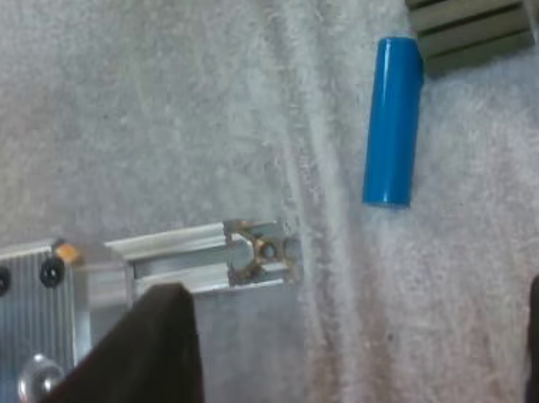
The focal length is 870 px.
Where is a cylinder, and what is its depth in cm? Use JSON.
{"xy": [397, 74], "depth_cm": 32.8}
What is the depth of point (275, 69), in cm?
36.3
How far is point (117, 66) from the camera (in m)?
0.388
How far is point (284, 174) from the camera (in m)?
0.350
